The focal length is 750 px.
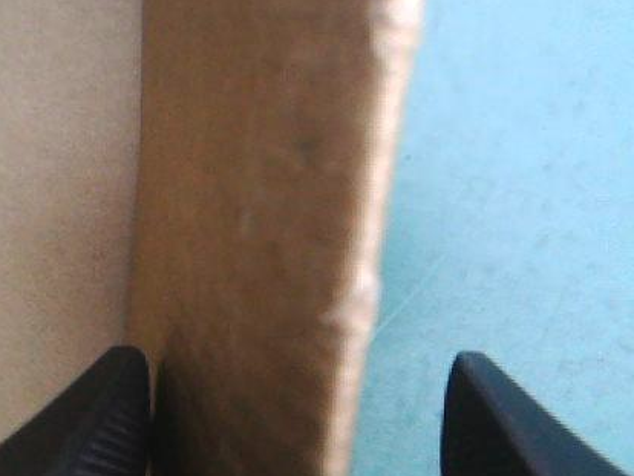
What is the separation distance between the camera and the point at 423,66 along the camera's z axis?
0.548 feet

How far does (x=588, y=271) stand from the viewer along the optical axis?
0.18 m

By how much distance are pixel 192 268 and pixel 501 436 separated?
0.159ft

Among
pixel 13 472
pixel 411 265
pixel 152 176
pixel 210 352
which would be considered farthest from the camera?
pixel 411 265

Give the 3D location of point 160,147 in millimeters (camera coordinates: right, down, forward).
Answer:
(-29, -17, 137)

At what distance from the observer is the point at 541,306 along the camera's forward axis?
0.18m

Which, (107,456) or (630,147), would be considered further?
(630,147)

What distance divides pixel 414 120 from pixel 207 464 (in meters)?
0.09

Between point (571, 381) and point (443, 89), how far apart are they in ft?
0.25

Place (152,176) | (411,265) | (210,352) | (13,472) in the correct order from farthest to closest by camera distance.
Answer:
(411,265) → (152,176) → (210,352) → (13,472)

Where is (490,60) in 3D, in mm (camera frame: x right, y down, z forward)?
(39, -40, 168)

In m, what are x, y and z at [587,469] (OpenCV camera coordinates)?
(0.030, 0.026, 0.088)

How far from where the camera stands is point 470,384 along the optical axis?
0.11 metres

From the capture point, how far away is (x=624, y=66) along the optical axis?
0.565 feet

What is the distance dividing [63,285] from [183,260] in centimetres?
6.2

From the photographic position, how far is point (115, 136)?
0.532ft

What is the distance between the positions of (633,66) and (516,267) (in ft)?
0.17

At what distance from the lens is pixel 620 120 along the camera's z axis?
17.5 cm

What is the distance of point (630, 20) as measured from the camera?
170mm

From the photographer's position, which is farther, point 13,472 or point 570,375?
point 570,375

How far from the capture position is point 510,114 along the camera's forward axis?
0.562 feet

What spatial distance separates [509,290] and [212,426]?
0.323 ft
